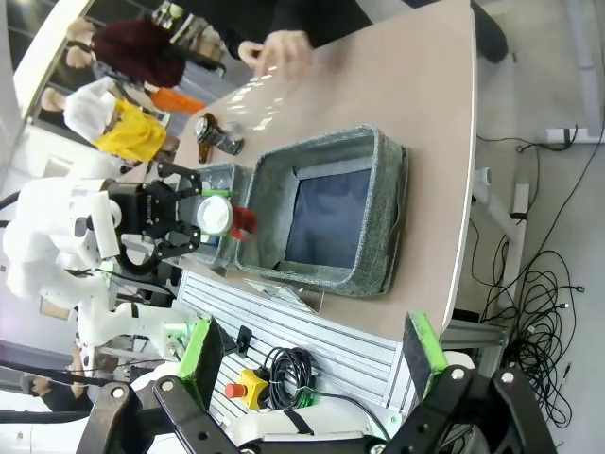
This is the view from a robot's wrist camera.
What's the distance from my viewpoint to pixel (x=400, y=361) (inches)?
22.1 in

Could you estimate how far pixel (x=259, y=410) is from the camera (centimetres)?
77.2 cm

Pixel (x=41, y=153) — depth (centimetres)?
460.3 cm

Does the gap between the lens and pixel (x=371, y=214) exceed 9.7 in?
yes

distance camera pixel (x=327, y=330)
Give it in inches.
27.9 in

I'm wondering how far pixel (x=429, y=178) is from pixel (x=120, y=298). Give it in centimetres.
247.2 cm

